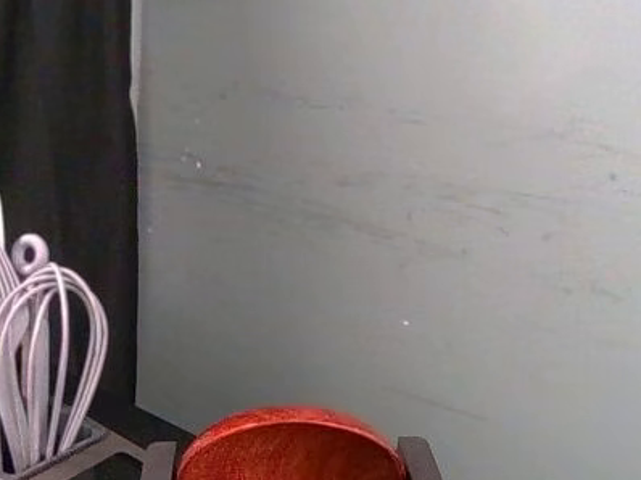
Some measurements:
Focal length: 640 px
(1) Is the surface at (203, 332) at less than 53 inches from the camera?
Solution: yes
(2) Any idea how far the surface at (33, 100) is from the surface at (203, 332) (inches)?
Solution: 16.3 inches
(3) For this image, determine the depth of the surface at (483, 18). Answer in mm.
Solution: 679 millimetres
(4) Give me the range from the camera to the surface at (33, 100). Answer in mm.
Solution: 827 millimetres
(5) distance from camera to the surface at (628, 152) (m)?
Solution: 0.647 metres
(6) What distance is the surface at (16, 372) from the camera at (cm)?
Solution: 27.5 centimetres
